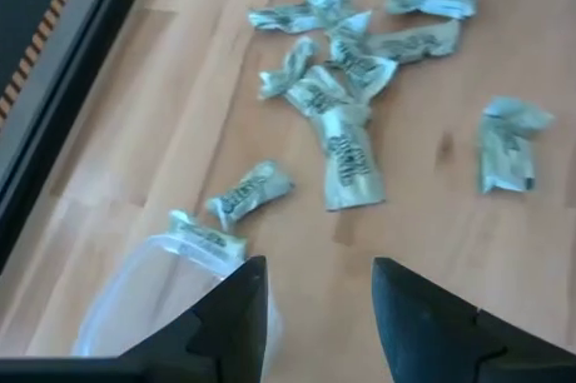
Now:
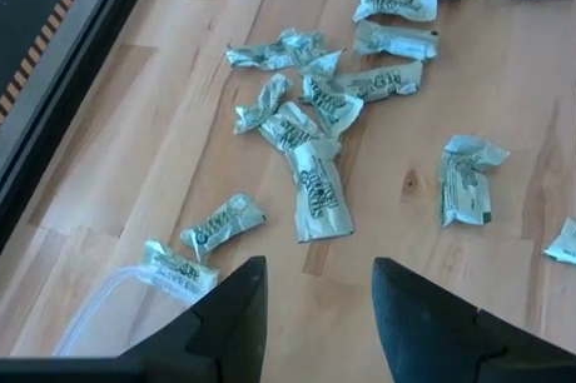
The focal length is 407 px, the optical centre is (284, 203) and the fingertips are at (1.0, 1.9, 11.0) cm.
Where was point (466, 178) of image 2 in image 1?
[507, 142]
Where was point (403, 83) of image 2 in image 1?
[438, 43]
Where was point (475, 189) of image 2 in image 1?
[516, 154]
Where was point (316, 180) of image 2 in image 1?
[346, 147]
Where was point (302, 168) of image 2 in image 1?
[331, 134]
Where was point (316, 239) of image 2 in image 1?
[346, 208]
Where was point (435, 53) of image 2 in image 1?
[472, 11]
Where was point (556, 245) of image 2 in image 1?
out of view
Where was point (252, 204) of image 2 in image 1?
[279, 172]
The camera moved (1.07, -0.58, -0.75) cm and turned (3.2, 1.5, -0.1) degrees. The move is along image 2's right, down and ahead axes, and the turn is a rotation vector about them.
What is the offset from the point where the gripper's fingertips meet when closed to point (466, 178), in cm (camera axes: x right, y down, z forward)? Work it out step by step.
In image 1: (507, 142)
Lens distortion: small
Without the rotation = (507, 142) rotated by (-3.2, -1.5, 0.1) degrees = (492, 166)
Disparity in x = 492 − 466 = 26 px
Pixels from centre = 492 − 284 = 208 px
Depth = (focal length × move right − pixels from centre × move ahead) / disparity = (407 × 1.07 − 208 × (-0.75)) / 26 = (435.49 − (-156)) / 26 = 591.49 / 26 = 22.7 cm
Right of the camera = (x − centre x) × depth / focal length = (466 − 284) × 22.7 / 407 = 10.2 cm
Down from the camera = (y − centre y) × depth / focal length = (178 − 203) × 22.7 / 407 = -1.4 cm
Offset = (right, down, depth) − fingertips = (10.2, -1.4, 22.7) − (1.0, 1.9, 11.0) = (9.2, -3.3, 11.7) cm
If I closed now, would that point be between the fingertips? no
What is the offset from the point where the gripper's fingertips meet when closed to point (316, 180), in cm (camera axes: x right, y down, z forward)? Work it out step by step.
In image 1: (346, 147)
Lens distortion: small
Without the rotation = (346, 147) rotated by (-3.2, -1.5, 0.1) degrees = (335, 170)
Disparity in x = 335 − 316 = 19 px
Pixels from centre = 335 − 284 = 51 px
Depth = (focal length × move right − pixels from centre × move ahead) / disparity = (407 × 1.07 − 51 × (-0.75)) / 19 = (435.49 − (-38.25)) / 19 = 473.74 / 19 = 24.9 cm
Right of the camera = (x − centre x) × depth / focal length = (316 − 284) × 24.9 / 407 = 2.0 cm
Down from the camera = (y − centre y) × depth / focal length = (180 − 203) × 24.9 / 407 = -1.4 cm
Offset = (right, down, depth) − fingertips = (2.0, -1.4, 24.9) − (1.0, 1.9, 11.0) = (1.0, -3.3, 13.9) cm
If I closed now, would that point be between the fingertips? no
